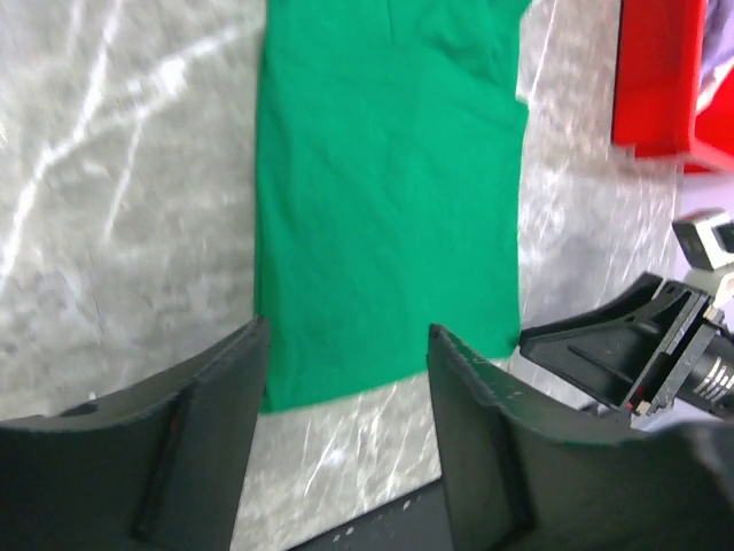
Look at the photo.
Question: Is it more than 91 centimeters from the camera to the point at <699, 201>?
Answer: Nope

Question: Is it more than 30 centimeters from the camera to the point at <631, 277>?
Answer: Yep

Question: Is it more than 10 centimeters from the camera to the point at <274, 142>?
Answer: Yep

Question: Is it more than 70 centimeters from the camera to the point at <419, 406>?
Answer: Nope

